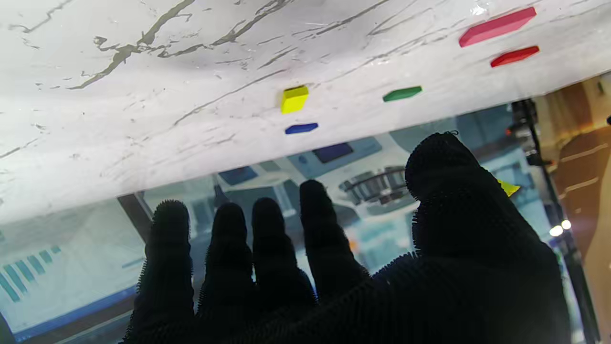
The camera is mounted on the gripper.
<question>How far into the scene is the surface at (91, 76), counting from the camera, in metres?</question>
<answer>The surface at (91, 76) sits about 0.116 metres away.</answer>
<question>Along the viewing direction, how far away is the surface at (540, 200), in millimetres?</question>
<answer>1028 millimetres or so.</answer>
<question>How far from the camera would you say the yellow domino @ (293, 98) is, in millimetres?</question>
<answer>It's about 199 millimetres away.</answer>
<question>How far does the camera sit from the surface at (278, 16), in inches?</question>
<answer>About 4.5 inches from the camera.</answer>
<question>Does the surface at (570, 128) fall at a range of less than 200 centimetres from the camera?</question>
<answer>Yep.</answer>
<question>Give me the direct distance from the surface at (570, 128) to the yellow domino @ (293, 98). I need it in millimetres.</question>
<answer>Close to 1552 millimetres.</answer>
